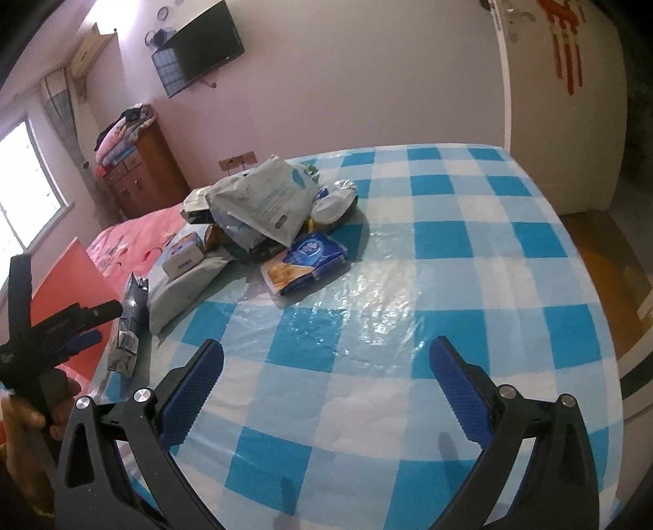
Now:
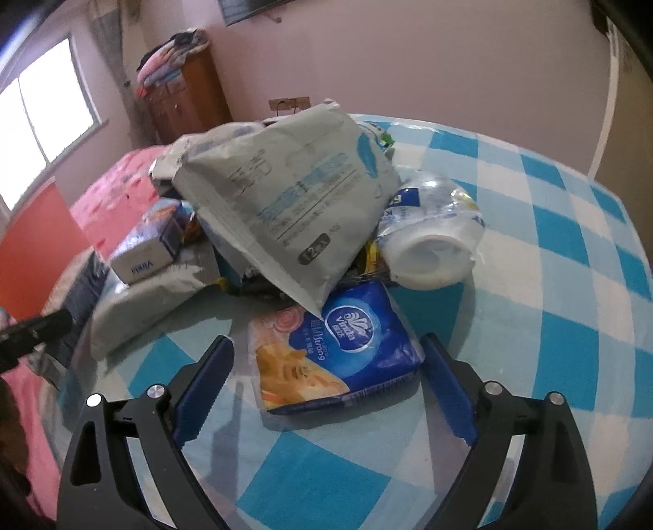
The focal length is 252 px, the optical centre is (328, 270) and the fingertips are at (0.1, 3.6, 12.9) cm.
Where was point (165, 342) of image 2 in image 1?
[205, 305]
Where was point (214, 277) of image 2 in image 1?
[231, 258]
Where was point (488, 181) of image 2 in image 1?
[379, 173]
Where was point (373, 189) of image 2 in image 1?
[305, 194]
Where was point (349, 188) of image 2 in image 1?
[292, 195]
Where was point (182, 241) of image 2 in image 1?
[205, 249]
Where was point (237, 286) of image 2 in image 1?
[246, 255]
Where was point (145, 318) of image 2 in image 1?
[190, 294]
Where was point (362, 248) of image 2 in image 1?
[304, 222]
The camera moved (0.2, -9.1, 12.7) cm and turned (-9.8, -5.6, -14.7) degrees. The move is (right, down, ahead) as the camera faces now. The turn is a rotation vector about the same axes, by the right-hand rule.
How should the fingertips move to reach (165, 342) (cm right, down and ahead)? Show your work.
Match in image 1: (205, 305)
Lens distortion: too large to triangulate
Depth by eye ≈ 14.6 cm
Right of the camera ≈ -11.6 cm
Down from the camera ≈ 5.1 cm
From the fingertips = (right, down, depth) − fingertips = (-11.6, 5.1, 14.6) − (0.1, 3.6, 12.9) = (-11.7, 1.5, 1.7) cm
Between the fingers? no
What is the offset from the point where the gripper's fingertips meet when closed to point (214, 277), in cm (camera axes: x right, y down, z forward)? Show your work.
Match in image 1: (231, 258)
Lens distortion: small
Without the rotation = (231, 258) rotated by (9.8, 5.6, 14.7) degrees = (267, 194)
Disparity in y = 194 − 277 = -83 px
Pixels from centre = 194 − 270 = -76 px
Depth = (focal length × move down − pixels from centre × move ahead) / disparity = (252 × (-9.1) − (-76) × 12.7) / (-83) = (-2293.2 − (-965.2)) / (-83) = -1328 / (-83) = 16.0 cm
Right of the camera ≈ -7.8 cm
Down from the camera ≈ 0.5 cm
From the fingertips = (right, down, depth) − fingertips = (-7.8, 0.5, 16.0) − (0.1, 3.6, 12.9) = (-7.9, -3.1, 3.1) cm
Between the fingers? no
